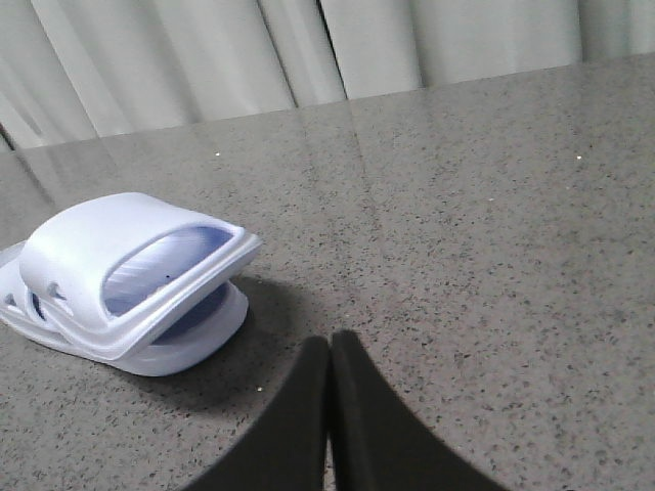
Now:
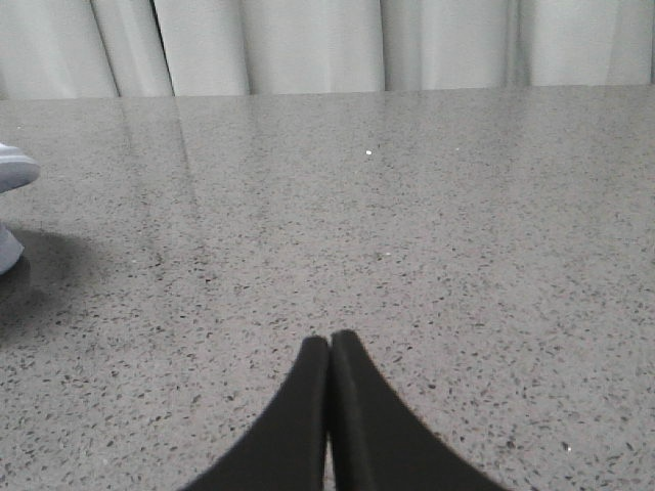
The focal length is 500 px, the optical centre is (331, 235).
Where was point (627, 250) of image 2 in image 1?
out of view
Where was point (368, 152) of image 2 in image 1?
[575, 154]
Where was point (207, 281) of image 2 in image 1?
[423, 345]
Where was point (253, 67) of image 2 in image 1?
[425, 57]
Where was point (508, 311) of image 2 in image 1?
out of view
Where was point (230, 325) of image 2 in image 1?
[460, 408]
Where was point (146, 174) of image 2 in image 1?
[338, 203]
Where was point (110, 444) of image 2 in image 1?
out of view
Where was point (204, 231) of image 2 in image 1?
[408, 277]
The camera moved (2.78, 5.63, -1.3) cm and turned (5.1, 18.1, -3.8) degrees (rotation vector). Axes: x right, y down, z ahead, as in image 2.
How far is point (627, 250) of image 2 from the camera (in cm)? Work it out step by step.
Same point in image 1: out of view, so can't triangulate
Depth by eye ≈ 27.2 cm
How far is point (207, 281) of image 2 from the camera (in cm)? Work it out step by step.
Same point in image 1: (423, 345)
Lens distortion: small
Corrected for the turn = (423, 345) rotated by (-5.1, -18.1, 3.8) degrees = (255, 393)
Disparity in y = 393 − 281 = 112 px
Pixels from centre = 393 − 235 = 158 px
Depth = (focal length × move down − pixels from centre × move ahead) / disparity = (500 × 5.63 − 158 × (-1.3)) / 112 = (2815 − (-205.4)) / 112 = 3020.4 / 112 = 27.0 cm
